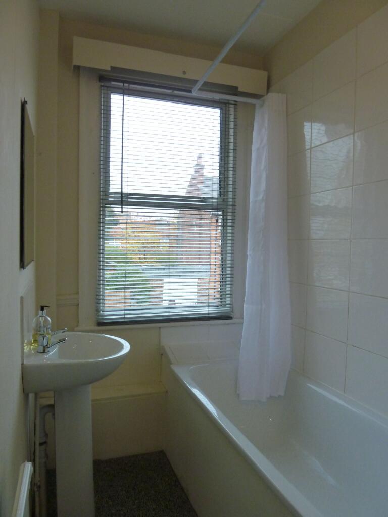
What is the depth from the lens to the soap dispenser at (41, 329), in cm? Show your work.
Edges: (40, 306), (38, 345)
Actual size across the view: about 16.9 cm
Size in pixels = sqrt((40 - 38)^2 + (345 - 306)^2) = 39 px
Focal length: about 370 px
Depth = focal length * actual size / size in pixels = 370 * 16.9 / 39 = 160.3 cm
